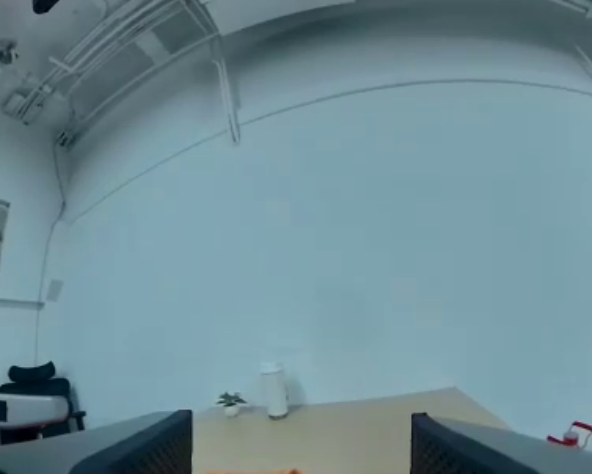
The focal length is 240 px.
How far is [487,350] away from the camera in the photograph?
2.127 feet

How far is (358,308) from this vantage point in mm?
820

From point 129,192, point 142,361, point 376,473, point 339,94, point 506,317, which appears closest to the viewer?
point 376,473

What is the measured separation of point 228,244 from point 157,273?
44.0 cm

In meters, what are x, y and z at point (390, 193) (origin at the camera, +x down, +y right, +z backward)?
(-0.182, 0.373, -0.943)

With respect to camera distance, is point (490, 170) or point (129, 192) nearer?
point (490, 170)

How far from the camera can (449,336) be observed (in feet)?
2.31

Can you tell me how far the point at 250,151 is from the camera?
3.934 ft

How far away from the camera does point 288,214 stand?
102.4 cm

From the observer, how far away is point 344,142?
1.08 meters

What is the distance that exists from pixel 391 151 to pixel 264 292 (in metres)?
0.81

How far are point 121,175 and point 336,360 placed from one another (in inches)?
71.07

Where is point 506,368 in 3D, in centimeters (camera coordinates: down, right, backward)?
(42.0, 77.7, -60.4)

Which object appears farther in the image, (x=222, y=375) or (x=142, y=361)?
(x=142, y=361)

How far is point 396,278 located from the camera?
2.702ft

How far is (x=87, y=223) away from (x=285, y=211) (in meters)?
1.57

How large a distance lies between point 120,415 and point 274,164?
162.5 centimetres

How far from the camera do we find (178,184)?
127.7cm

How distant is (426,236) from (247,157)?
0.89 metres

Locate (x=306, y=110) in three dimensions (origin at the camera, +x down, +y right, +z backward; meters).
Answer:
(-0.645, 0.055, -1.202)

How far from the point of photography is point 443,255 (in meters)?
0.81

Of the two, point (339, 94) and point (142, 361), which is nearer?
point (142, 361)

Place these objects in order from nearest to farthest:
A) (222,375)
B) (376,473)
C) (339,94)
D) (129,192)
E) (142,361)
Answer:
(376,473)
(222,375)
(142,361)
(339,94)
(129,192)
